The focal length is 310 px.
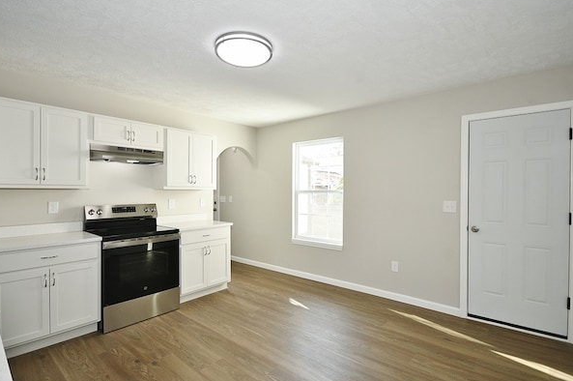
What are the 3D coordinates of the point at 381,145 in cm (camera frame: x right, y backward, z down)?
(124, -397, -58)

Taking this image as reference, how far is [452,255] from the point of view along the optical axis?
11.2 feet

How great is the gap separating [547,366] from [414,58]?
2.72 m

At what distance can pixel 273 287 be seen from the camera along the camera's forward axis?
4.35 meters

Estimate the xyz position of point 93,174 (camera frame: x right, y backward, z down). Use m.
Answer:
(-2.17, -3.54, -0.18)

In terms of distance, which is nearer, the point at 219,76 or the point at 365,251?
the point at 219,76

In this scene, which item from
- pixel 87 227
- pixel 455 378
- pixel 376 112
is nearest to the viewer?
pixel 455 378

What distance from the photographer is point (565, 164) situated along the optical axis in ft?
9.02

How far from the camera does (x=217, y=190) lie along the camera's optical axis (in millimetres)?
6402

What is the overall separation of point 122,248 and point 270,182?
8.72 ft

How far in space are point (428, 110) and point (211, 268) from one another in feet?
10.9

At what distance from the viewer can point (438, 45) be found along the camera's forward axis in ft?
7.80

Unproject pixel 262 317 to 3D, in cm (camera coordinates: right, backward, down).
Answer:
(-26, -335, 138)

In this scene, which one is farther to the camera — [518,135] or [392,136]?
[392,136]

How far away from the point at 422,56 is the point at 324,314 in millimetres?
2746

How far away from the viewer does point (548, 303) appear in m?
2.83

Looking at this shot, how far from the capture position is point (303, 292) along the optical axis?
4149mm

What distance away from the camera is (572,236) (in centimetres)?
271

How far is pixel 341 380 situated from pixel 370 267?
1.99m

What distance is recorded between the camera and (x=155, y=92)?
3.58 metres

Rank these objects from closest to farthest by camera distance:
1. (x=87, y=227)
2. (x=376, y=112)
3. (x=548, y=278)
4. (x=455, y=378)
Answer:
(x=455, y=378)
(x=548, y=278)
(x=87, y=227)
(x=376, y=112)

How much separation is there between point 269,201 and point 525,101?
12.2 feet

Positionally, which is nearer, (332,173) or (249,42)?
(249,42)
